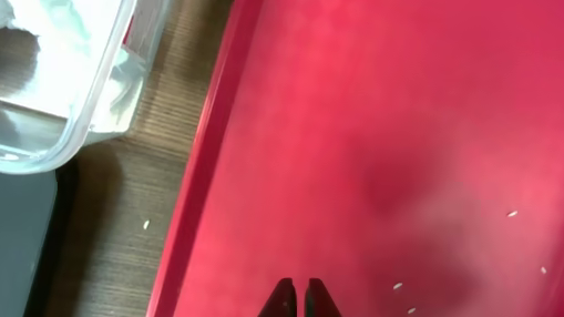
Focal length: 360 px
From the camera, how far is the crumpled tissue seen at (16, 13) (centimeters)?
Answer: 19.4 centimeters
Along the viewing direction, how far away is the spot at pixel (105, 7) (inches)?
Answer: 5.3 inches
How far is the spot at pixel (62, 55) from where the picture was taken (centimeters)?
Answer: 21.0 centimeters
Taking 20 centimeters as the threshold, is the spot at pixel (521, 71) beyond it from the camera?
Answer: yes
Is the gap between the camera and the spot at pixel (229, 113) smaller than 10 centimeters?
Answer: no
